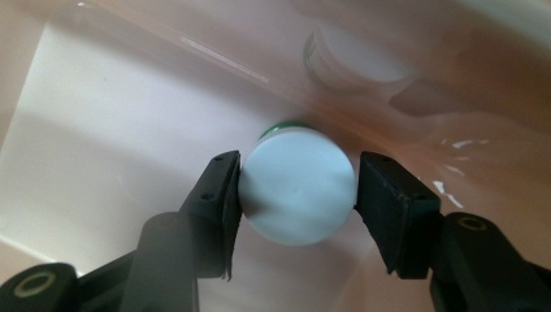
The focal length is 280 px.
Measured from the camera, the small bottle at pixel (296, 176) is 3.3 inches away.
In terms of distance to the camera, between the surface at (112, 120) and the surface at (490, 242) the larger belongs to the surface at (112, 120).
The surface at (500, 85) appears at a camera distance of 5.6 inches.
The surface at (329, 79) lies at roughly 5.7 inches from the camera.
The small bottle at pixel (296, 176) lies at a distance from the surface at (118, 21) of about 5.0 inches.
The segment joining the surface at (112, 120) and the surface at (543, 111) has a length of 8.9 inches.
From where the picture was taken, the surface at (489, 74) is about 5.6 inches away.
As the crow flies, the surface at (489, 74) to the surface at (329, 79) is 3.2 inches.
